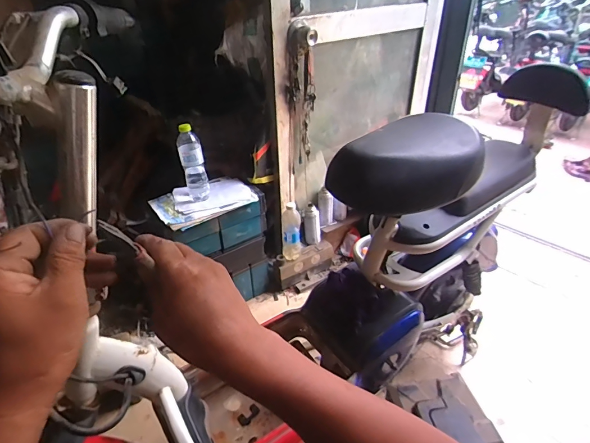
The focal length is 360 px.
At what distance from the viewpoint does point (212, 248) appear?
43.76 inches

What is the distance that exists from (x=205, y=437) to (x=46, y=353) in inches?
17.84

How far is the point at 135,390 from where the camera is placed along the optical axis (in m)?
0.571

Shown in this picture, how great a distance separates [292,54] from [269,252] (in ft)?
2.341

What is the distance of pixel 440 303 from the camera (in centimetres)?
101.3

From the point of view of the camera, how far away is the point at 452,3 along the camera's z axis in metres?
1.524

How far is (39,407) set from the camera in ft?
0.779

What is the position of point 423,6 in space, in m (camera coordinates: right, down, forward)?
(0.477, -0.793, 1.361)

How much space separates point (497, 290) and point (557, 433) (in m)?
0.675

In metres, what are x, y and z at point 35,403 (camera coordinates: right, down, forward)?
(-0.173, 0.122, 0.236)

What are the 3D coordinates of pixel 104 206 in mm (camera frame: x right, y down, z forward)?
(-672, -51, 1267)

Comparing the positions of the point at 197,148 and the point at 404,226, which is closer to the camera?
the point at 404,226

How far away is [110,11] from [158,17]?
1077 millimetres

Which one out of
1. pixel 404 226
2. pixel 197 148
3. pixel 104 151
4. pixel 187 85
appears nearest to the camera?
pixel 404 226

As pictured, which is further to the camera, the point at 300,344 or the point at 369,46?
the point at 369,46

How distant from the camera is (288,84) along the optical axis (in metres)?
1.091

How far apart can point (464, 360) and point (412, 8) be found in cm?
122.4

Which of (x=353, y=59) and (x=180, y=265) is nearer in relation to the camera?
(x=180, y=265)

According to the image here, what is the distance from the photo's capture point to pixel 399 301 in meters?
0.842

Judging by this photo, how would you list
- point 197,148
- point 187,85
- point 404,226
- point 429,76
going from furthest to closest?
point 429,76 → point 187,85 → point 197,148 → point 404,226

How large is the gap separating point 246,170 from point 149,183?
386 millimetres

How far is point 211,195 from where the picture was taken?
3.754 feet

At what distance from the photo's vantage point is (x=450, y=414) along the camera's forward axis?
875mm
